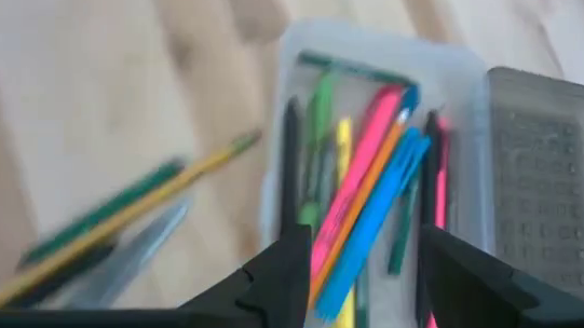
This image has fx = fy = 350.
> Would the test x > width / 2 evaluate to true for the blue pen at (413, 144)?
yes
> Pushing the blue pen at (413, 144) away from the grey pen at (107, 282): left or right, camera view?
right
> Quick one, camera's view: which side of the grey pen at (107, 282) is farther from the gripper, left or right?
left
